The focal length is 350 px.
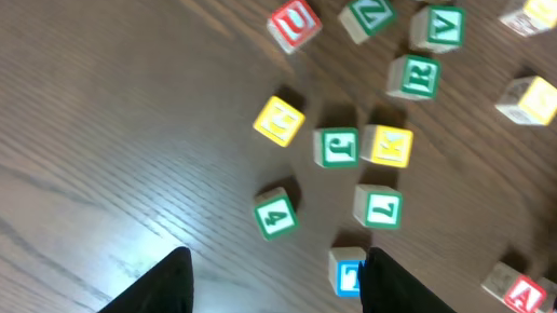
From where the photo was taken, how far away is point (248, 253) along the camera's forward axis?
1.023ft

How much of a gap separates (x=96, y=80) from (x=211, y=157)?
0.114m

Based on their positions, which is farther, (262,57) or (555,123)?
(555,123)

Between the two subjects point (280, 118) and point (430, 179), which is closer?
point (280, 118)

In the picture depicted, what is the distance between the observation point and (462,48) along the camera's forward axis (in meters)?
0.307

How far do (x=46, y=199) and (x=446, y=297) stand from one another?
0.367m

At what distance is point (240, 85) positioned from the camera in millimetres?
297

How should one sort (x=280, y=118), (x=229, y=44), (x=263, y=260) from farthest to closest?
1. (x=263, y=260)
2. (x=229, y=44)
3. (x=280, y=118)

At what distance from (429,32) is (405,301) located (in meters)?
0.259

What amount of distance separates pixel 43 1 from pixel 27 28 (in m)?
0.026

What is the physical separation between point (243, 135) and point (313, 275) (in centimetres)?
14.0

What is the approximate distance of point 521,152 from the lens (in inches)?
12.62

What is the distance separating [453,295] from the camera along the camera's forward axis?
33.0 centimetres

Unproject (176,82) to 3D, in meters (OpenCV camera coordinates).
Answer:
(-0.086, -0.062, 0.293)

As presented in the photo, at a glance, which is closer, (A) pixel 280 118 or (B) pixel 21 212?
(A) pixel 280 118

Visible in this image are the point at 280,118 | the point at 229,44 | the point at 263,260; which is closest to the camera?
the point at 280,118

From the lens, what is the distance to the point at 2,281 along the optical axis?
0.982 feet

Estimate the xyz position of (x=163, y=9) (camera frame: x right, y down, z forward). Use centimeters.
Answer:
(-9.6, -12.3, 28.6)

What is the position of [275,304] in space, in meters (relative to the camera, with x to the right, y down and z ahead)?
(-0.003, 0.133, 0.319)

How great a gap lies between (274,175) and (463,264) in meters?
0.195

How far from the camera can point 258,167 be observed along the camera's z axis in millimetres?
305

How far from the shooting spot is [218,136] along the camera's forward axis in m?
0.300

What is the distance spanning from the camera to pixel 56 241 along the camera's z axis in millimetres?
299
